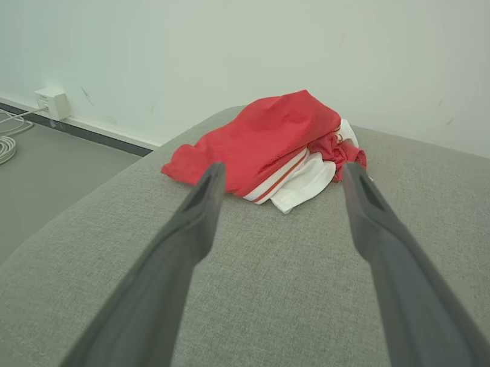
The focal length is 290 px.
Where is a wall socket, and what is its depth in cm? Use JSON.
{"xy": [51, 97], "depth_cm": 90.1}
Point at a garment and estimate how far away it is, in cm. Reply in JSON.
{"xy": [284, 147], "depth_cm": 31.3}
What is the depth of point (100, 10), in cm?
72.5
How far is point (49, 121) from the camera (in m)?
1.012
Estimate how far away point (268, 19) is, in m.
0.611
